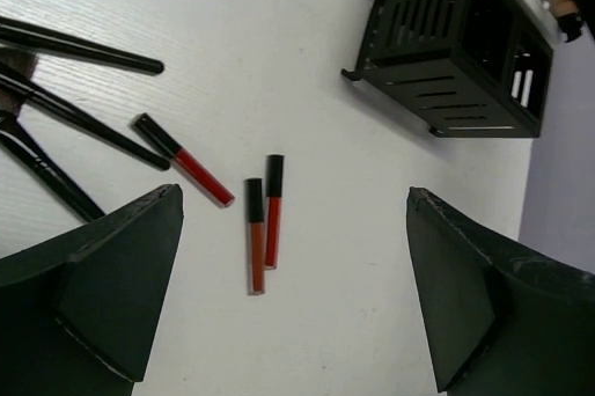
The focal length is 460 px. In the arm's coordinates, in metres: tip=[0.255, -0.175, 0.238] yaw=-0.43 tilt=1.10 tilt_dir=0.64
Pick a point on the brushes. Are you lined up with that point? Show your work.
Brushes: at (64, 109)
Spot straight below the gripper: (81, 172)
Gap right in the picture ≈ -0.014 m
Gap up in the picture ≈ 0.042 m
Picture right, in the arm's axes = (cos(yaw), sin(yaw)) = (cos(-0.43), sin(-0.43)) = (0.909, -0.417)
Picture up, in the arm's axes = (-sin(yaw), cos(yaw)) = (0.417, 0.909)
Move = gap right × picture right + gap up × picture up = -0.014 × (0.909, -0.417) + 0.042 × (0.417, 0.909) = (0.005, 0.044) m
Goal = tip + move = (0.255, -0.175) + (0.005, 0.044) = (0.260, -0.131) m
Length of the move = √(0.005² + 0.044²) = 0.044 m
Lined up (within 0.02 m)? 0.044 ≥ 0.02, so no
